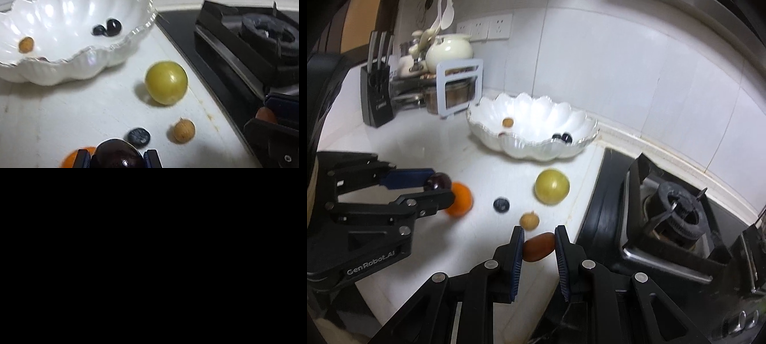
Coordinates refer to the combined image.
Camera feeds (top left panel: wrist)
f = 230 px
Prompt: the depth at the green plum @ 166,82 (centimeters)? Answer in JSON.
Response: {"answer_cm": 23.1}

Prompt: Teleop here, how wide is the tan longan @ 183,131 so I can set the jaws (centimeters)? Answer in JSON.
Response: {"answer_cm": 2.5}

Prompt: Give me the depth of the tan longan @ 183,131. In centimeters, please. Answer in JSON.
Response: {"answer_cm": 20.7}

